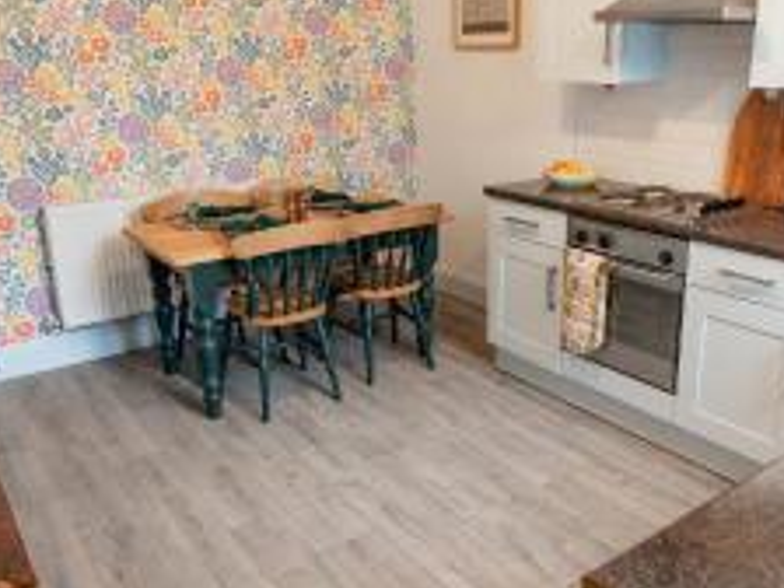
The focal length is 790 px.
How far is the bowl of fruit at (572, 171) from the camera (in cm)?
363.1
